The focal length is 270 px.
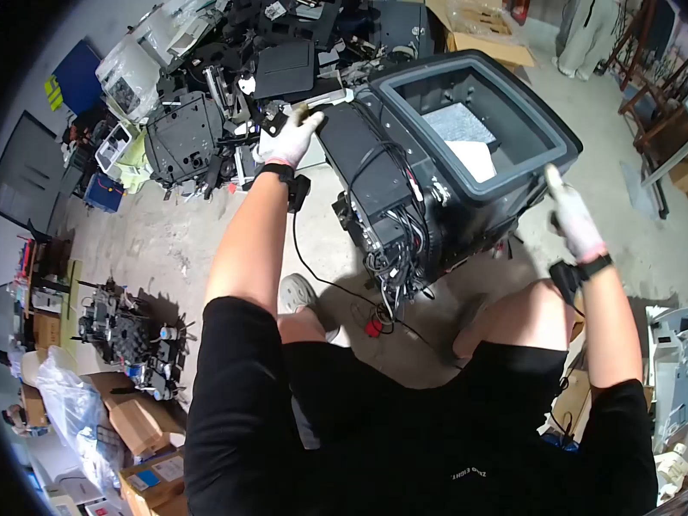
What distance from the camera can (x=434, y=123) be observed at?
61.7cm

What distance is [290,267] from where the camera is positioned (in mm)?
1070

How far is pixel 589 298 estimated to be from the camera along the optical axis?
24.7cm

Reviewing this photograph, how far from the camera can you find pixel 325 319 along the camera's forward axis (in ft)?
3.260

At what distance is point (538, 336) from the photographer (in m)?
0.371

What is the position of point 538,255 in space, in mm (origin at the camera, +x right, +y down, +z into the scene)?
(759, -21, 834)

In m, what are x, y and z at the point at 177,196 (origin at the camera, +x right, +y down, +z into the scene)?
(-1.053, -0.394, 1.388)

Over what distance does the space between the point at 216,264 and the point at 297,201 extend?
0.658 feet

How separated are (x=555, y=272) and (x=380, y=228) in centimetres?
29.6

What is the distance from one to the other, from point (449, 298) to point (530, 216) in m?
0.486

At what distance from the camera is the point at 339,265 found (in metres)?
1.000

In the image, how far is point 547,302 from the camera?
0.380m

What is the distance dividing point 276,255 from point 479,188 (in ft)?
1.106

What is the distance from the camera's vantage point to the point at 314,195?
43.58 inches

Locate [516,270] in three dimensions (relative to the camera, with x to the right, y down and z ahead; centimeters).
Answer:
(65.4, 3.8, 85.2)

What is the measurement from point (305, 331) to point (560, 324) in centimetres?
50.2

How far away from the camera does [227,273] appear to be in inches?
11.74
